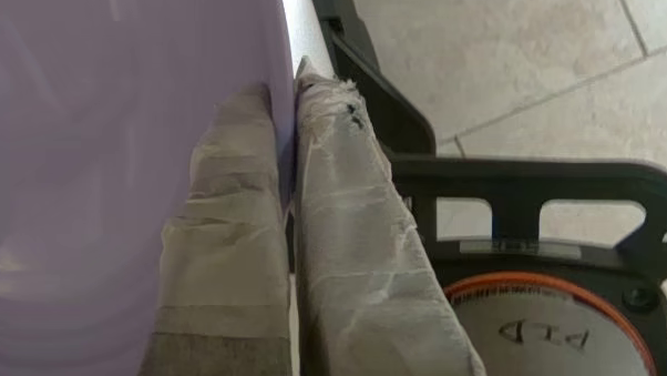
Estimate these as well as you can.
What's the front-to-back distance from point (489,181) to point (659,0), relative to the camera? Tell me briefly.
Around 37.3 centimeters deeper.
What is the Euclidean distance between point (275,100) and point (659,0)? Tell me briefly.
Around 60.9 centimeters, point to point.
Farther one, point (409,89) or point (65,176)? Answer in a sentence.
Point (409,89), it's more distant.
